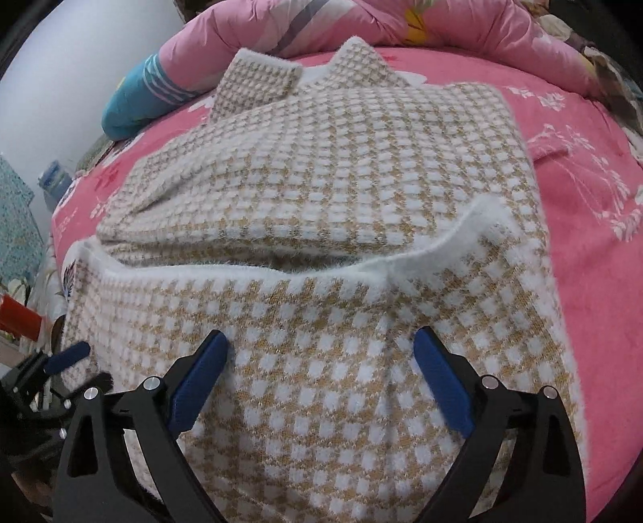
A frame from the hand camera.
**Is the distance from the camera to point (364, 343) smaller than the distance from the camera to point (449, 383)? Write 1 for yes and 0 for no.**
0

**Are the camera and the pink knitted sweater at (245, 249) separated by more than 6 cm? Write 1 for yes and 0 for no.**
I can't spot any pink knitted sweater.

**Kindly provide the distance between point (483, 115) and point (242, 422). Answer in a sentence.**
The actual distance between point (483, 115) and point (242, 422) is close to 23.7 cm.

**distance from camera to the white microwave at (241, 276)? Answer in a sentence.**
I can't find the white microwave in this picture.

